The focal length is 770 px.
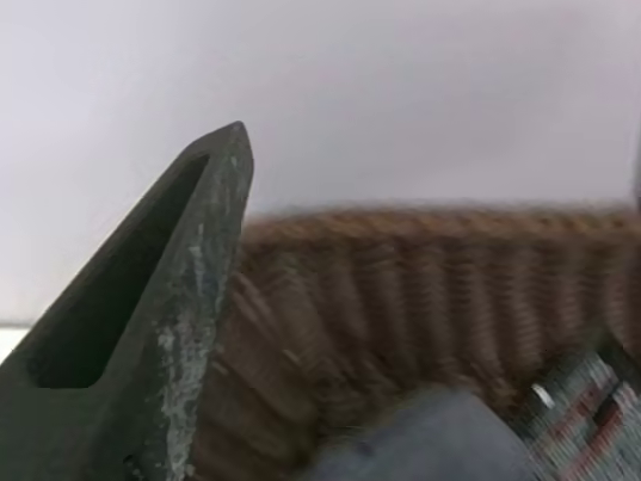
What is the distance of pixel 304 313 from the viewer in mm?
353

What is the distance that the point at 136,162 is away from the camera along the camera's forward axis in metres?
0.331

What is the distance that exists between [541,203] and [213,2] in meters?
0.150

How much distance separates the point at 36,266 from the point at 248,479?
0.165 meters

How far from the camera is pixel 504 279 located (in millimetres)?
326

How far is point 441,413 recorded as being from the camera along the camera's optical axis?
1.062 feet

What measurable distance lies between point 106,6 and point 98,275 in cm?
19.2

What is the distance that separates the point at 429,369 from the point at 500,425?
2.55 inches

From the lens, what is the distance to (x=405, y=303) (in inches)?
13.74

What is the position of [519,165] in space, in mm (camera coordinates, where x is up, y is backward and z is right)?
(29, -292, 78)

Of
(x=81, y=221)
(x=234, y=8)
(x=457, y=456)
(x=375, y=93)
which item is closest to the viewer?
(x=234, y=8)

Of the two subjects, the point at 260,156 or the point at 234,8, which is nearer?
the point at 234,8

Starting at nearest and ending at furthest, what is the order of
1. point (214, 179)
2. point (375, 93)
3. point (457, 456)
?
1. point (214, 179)
2. point (375, 93)
3. point (457, 456)

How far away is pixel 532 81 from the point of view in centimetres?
25.6

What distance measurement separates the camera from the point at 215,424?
0.304 m

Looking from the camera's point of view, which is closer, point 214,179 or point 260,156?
point 214,179

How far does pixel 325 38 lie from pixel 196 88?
56 mm

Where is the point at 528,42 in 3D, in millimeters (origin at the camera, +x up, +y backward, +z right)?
(65, -242, 68)

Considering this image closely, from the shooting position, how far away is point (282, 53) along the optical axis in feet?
0.874

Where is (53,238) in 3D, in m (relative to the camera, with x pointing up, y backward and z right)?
(0.002, -0.388, -0.121)

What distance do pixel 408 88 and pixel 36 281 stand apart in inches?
9.56

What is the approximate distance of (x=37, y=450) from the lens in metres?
0.075

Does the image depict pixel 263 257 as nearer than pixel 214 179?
No
